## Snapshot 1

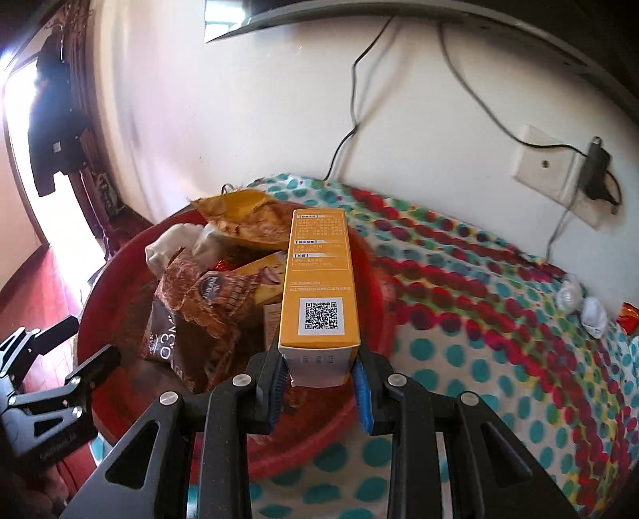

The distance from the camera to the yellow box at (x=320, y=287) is 100 millimetres.
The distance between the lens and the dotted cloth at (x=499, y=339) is 201 millimetres.
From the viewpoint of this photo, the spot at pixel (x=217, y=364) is 149 millimetres away.
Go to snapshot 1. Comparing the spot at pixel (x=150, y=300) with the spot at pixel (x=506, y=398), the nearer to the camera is the spot at pixel (x=506, y=398).
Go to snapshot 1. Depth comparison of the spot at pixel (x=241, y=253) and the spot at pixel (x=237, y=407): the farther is the spot at pixel (x=241, y=253).
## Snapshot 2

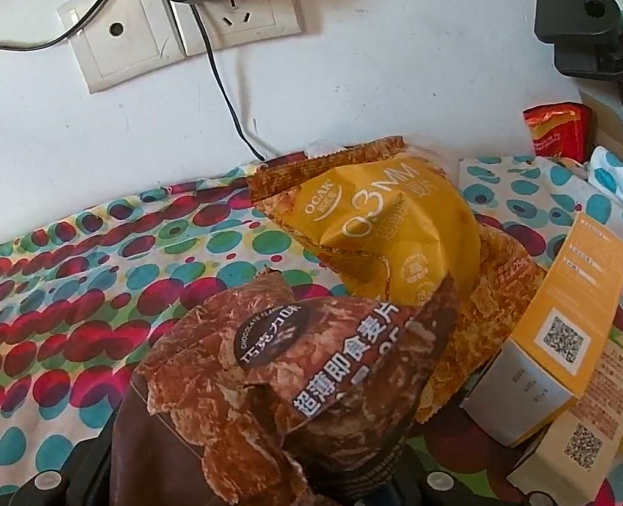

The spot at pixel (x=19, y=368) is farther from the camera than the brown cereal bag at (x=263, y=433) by 113 millimetres.
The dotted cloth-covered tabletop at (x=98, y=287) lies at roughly 229 millimetres from the camera.
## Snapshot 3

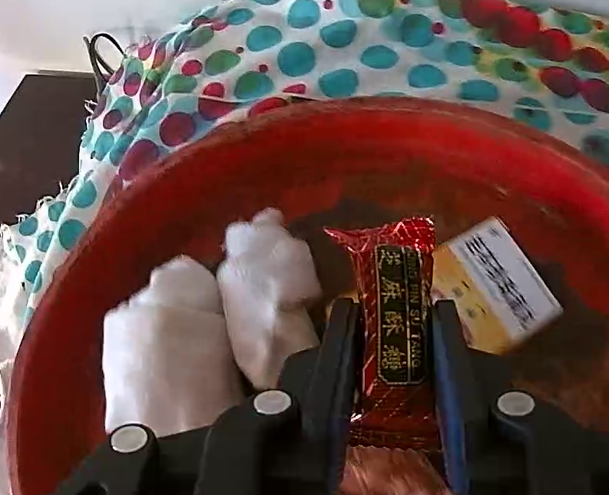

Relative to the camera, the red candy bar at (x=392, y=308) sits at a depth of 107 millimetres.
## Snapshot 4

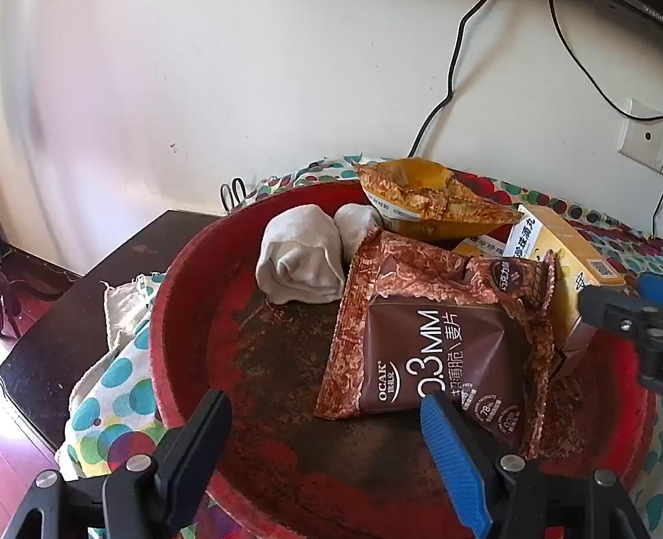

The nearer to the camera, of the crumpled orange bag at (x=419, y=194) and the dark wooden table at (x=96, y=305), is the crumpled orange bag.
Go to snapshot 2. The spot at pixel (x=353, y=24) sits 241 millimetres from the camera.
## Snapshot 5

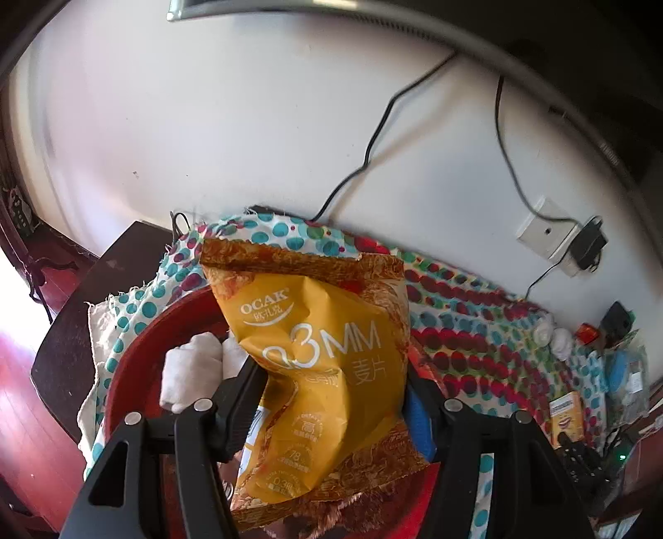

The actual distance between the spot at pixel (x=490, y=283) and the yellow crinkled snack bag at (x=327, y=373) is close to 418 millimetres.
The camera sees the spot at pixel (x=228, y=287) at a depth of 88 millimetres.
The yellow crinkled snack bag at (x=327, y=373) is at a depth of 80 millimetres.
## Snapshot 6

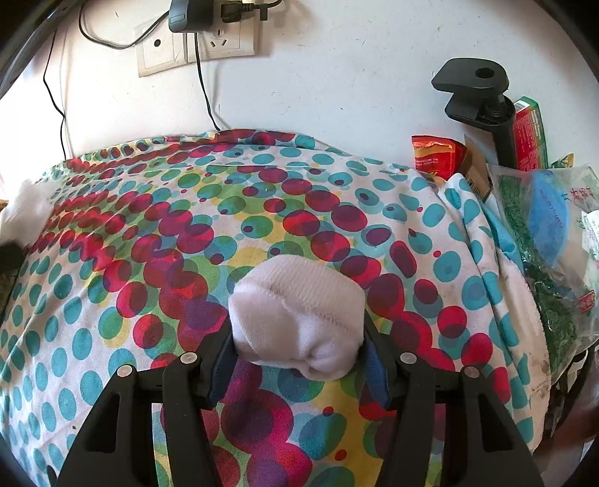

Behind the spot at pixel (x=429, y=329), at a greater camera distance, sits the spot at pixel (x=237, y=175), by 91 millimetres.
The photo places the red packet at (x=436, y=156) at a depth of 222 millimetres.
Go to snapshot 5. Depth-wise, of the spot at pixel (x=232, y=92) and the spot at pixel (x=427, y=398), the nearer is the spot at pixel (x=427, y=398).
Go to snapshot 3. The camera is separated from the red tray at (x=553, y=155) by 196 millimetres.
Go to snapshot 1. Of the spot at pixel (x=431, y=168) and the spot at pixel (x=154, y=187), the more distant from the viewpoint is the spot at pixel (x=154, y=187).
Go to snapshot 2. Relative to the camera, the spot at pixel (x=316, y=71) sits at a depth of 262 millimetres.
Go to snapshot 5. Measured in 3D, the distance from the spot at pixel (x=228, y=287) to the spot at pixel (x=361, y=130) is 283 millimetres.
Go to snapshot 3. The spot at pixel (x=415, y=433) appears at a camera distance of 95 millimetres.
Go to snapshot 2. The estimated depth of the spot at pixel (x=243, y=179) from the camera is 299 millimetres.
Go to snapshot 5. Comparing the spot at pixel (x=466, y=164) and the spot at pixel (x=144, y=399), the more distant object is the spot at pixel (x=466, y=164).
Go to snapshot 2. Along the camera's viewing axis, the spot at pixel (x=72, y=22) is 203 millimetres out.
